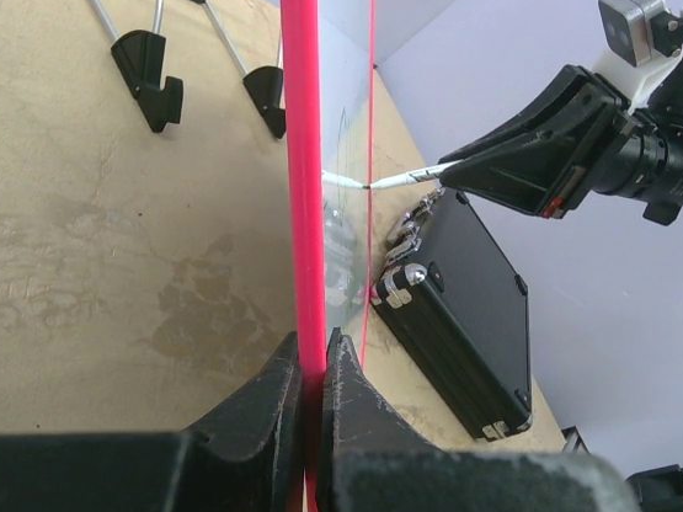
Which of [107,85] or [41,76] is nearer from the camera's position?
[41,76]

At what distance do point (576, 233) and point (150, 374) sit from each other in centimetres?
69.1

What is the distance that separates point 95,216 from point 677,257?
0.740m

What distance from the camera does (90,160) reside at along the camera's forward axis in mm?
290

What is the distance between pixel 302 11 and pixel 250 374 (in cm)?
25.3

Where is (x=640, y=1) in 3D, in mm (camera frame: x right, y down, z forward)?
(185, -157, 296)

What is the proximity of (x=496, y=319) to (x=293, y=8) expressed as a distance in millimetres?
498

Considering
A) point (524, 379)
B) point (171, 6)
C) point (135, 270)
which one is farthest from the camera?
point (524, 379)

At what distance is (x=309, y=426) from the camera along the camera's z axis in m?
0.113

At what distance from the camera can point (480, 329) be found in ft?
1.589

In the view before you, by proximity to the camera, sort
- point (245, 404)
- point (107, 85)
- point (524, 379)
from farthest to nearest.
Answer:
point (524, 379), point (107, 85), point (245, 404)

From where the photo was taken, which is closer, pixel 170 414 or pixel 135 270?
pixel 170 414

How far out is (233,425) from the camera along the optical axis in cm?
8.4

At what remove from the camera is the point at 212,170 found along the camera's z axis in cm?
37.6

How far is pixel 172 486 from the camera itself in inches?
1.56

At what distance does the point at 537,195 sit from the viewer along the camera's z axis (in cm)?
36.6

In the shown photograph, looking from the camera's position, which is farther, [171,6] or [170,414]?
[171,6]

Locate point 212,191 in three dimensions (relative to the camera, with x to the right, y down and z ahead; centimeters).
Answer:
(-9.8, -4.9, 36.4)

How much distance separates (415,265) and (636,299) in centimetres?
45.9

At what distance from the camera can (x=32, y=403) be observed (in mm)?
204

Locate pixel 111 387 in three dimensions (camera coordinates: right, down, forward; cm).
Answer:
(-11.3, 6.4, 23.3)

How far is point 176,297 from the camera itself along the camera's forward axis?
0.952ft

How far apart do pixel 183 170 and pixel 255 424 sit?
298 millimetres
